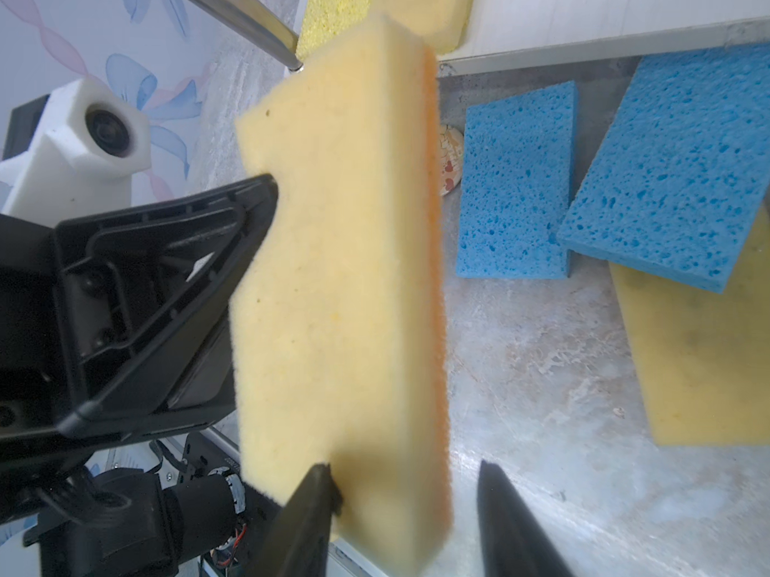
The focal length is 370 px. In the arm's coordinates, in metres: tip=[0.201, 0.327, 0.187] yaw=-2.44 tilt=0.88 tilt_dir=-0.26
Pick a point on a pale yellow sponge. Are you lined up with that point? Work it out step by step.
Pale yellow sponge: at (338, 284)
Where the gripper would land if it went straight down: (399, 484)
Gap right in the image ≈ -0.003 m
Gap up in the image ≈ 0.046 m
Image right, in the arm's axes = (cos(yaw), sin(yaw)) = (cos(-2.44), sin(-2.44)) = (-0.764, -0.645)
Image up, in the arm's axes = (-sin(yaw), cos(yaw)) = (0.645, -0.764)
Move = gap right · image right + gap up · image up = -0.003 · (-0.764, -0.645) + 0.046 · (0.645, -0.764) = (0.032, -0.033) m
New position = tip + move = (0.201, 0.327) + (0.032, -0.033) = (0.233, 0.294) m
Length of the move = √(0.032² + (-0.033)²) = 0.046 m
Lined up (within 0.02 m)? 0.046 ≥ 0.02, so no
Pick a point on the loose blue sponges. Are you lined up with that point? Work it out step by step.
Loose blue sponges: at (689, 169)
Where the gripper would land if it went straight down: (399, 484)
Gap right in the image ≈ 0.081 m
Gap up in the image ≈ 0.113 m
Image right, in the arm's axes = (cos(yaw), sin(yaw)) = (cos(-2.44), sin(-2.44)) = (-0.764, -0.645)
Image up, in the arm's axes = (-sin(yaw), cos(yaw)) = (0.645, -0.764)
Move = gap right · image right + gap up · image up = 0.081 · (-0.764, -0.645) + 0.113 · (0.645, -0.764) = (0.011, -0.139) m
New position = tip + move = (0.201, 0.327) + (0.011, -0.139) = (0.212, 0.188) m
Length of the move = √(0.011² + (-0.139)²) = 0.139 m
Lined up (within 0.02 m)? 0.139 ≥ 0.02, so no
